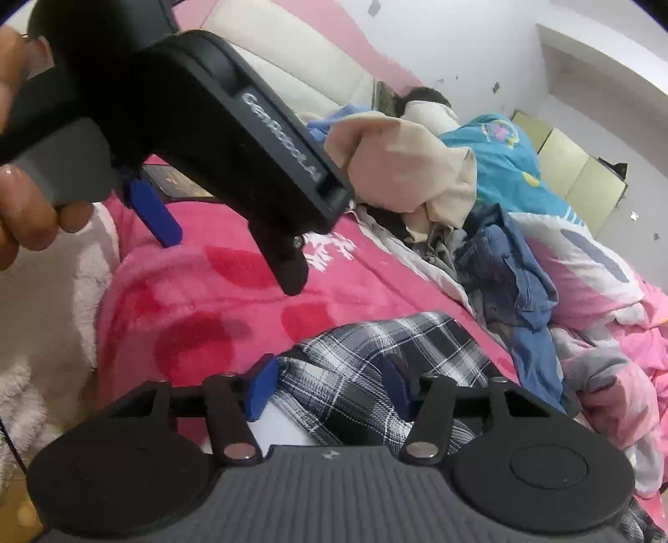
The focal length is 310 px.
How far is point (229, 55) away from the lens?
6.5 cm

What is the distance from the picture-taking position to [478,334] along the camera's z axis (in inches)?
18.24

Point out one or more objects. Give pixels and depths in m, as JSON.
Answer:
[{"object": "person", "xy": [422, 105], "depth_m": 0.912}]

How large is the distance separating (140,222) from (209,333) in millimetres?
121

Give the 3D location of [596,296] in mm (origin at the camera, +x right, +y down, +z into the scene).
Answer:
(564, 22, 490)

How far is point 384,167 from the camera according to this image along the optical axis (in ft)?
1.662

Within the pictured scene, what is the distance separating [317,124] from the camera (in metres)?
0.569

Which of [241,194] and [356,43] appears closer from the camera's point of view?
[241,194]

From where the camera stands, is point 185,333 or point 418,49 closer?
point 185,333

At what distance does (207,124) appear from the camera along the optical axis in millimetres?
74

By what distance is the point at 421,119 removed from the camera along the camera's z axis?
2.907ft

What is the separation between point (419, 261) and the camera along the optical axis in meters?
0.542

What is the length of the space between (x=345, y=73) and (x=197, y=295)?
3.636 ft

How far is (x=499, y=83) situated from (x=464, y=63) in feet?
1.596

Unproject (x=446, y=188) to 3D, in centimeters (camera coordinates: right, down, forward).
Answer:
(20.0, -17.2, 50.4)

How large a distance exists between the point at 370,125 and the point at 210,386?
528 mm

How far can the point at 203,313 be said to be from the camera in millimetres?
166

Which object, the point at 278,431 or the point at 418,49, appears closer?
the point at 278,431
